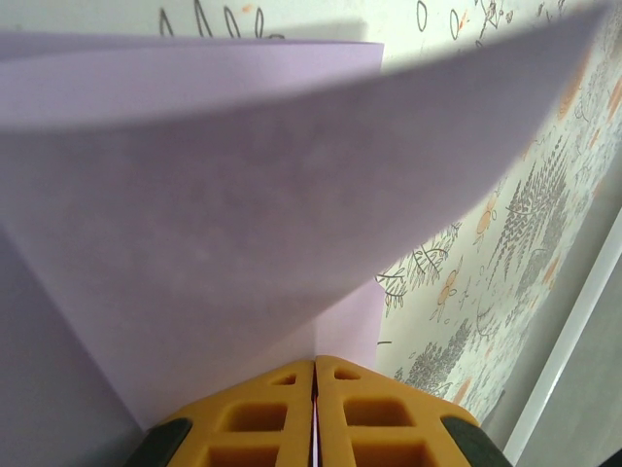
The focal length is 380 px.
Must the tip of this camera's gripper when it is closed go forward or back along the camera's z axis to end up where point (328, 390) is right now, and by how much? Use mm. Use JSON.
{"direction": "back", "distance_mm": 21}

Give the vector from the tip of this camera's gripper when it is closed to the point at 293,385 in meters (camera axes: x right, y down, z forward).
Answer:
(-0.004, -0.005, -0.018)

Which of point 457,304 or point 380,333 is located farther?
point 457,304

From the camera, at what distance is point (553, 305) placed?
66.6 centimetres

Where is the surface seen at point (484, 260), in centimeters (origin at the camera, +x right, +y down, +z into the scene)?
(9.0, 1.3, 19.3)

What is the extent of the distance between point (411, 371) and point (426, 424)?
118 mm

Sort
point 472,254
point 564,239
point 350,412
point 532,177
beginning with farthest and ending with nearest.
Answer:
point 564,239
point 532,177
point 472,254
point 350,412

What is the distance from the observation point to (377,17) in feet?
0.222

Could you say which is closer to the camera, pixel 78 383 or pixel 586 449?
pixel 78 383

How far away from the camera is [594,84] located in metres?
0.237

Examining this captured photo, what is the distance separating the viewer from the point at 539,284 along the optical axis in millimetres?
437

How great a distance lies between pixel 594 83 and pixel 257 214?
0.270 meters

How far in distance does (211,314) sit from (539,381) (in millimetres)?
790

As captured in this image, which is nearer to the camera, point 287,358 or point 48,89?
point 48,89

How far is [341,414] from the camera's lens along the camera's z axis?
0.064 m

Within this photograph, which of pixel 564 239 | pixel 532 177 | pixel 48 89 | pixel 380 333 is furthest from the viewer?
pixel 564 239

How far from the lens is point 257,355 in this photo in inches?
3.02

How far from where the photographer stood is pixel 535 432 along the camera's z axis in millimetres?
686

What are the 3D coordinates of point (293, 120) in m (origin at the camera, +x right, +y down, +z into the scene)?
(-0.002, -0.018, 0.061)

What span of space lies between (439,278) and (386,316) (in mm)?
40

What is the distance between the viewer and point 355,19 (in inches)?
2.51

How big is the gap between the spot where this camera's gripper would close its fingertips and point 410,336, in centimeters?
6.9

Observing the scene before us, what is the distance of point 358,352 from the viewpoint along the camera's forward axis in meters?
0.111

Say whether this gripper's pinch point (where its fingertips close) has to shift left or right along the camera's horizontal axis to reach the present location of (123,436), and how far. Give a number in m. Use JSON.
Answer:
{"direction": "left", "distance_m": 0.031}

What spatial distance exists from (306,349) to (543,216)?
265 mm

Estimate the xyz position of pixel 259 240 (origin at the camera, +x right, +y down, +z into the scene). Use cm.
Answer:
(-0.8, 0.1, 6.6)
